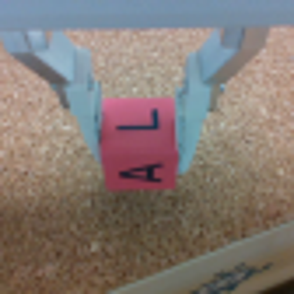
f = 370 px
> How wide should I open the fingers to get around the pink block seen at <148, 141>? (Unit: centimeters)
Around 3.4 cm
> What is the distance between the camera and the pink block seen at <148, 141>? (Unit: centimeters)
Around 16.9 cm
